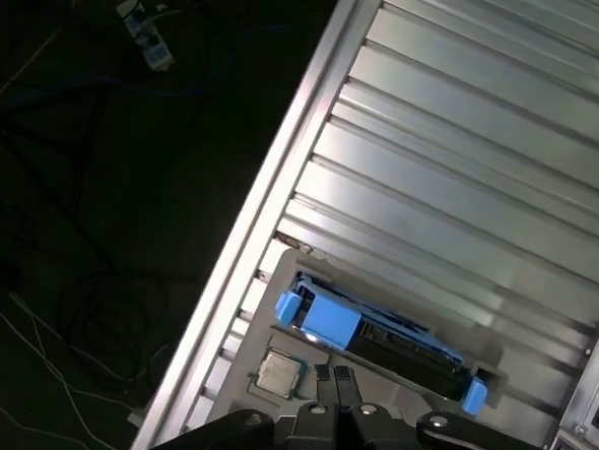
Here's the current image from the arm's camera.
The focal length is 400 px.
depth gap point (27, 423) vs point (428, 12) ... 811 millimetres.
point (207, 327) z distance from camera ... 371 millimetres.
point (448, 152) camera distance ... 373 millimetres.
